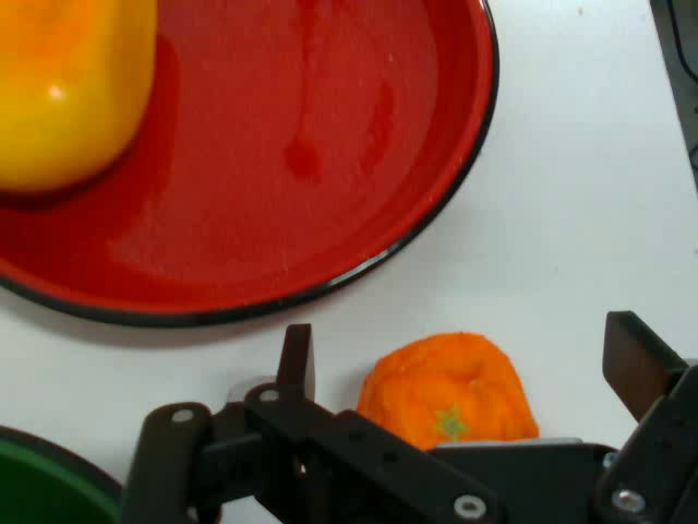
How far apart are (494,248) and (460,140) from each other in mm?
47

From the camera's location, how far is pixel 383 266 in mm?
263

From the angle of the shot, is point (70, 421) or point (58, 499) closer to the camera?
point (58, 499)

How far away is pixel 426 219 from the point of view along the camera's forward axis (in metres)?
0.24

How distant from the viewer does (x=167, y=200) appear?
0.27 metres

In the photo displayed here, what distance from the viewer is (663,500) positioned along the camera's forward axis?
9.3 cm

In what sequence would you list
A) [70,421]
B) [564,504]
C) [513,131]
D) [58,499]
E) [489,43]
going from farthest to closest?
[513,131]
[489,43]
[70,421]
[58,499]
[564,504]

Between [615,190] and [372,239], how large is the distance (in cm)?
11.2

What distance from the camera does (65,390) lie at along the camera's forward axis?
23.8cm

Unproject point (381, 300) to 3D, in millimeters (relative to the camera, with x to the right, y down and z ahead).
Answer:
(12, 15, 256)

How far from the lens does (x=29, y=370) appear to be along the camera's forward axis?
241mm

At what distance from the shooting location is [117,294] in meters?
0.23

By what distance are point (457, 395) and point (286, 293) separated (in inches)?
2.81

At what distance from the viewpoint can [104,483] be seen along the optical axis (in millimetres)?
194

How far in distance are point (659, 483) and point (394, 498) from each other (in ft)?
0.13

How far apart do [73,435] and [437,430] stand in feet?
0.42

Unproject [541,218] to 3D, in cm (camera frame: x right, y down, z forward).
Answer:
(7.9, -1.8, 27.4)

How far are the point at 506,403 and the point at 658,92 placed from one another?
0.19 metres

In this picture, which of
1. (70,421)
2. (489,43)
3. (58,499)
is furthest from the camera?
(489,43)

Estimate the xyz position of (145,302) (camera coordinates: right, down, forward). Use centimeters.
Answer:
(-7.0, 1.4, 22.6)

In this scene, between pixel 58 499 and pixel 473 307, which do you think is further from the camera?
pixel 473 307

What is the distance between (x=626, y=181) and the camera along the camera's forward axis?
28.2 cm

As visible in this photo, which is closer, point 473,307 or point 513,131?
point 473,307
